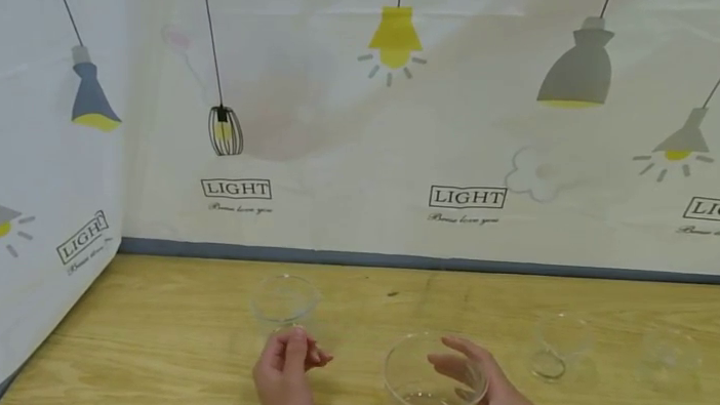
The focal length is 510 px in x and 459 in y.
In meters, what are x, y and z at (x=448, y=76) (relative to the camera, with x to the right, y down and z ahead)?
(0.090, -0.143, 0.564)

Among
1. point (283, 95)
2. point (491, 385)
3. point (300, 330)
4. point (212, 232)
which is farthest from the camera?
point (212, 232)

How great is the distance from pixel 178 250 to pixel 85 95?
0.915 ft

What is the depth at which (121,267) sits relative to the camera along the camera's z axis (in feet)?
2.411

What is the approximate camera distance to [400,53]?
0.547m

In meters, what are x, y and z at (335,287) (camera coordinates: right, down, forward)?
(-0.033, 0.128, 0.690)

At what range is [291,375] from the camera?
18.39 inches

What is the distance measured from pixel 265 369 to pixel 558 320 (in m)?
0.309

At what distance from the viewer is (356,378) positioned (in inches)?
22.33

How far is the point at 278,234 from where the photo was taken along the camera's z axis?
701 mm

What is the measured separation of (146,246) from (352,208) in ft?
1.047

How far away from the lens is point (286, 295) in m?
0.597

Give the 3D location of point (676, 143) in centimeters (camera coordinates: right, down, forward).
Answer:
(33.6, -6.7, 60.0)

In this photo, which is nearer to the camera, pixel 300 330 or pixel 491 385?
pixel 491 385

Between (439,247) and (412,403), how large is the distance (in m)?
0.245

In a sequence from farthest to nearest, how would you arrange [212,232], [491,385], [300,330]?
[212,232] > [300,330] > [491,385]

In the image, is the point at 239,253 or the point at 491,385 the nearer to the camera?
the point at 491,385

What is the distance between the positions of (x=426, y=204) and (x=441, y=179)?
41 mm

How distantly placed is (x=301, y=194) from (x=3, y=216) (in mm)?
342

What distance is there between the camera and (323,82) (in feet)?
1.878

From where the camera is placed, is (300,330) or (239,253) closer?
(300,330)

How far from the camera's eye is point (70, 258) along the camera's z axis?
60.5cm

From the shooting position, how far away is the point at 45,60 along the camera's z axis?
518 millimetres
